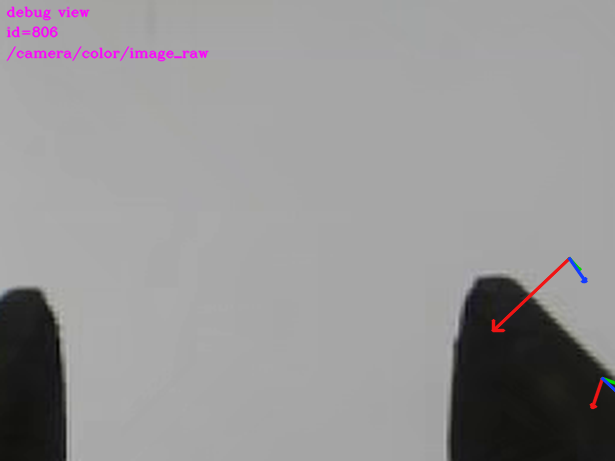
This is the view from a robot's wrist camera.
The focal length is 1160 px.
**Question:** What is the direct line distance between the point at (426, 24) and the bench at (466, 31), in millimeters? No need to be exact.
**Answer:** 16 millimeters.

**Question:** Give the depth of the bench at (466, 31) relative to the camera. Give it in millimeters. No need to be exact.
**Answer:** 448 millimeters.

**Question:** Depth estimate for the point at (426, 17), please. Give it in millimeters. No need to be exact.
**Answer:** 451 millimeters.

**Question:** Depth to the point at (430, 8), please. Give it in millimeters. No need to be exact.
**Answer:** 453 millimeters.

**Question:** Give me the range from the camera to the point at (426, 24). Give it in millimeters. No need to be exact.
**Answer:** 449 millimeters.

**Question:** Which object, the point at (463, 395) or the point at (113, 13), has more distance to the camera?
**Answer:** The point at (113, 13).

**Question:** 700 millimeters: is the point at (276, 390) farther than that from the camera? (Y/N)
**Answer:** N.

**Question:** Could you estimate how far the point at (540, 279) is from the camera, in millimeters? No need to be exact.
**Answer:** 391 millimeters.

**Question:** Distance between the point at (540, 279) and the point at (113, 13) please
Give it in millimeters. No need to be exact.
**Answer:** 187 millimeters.

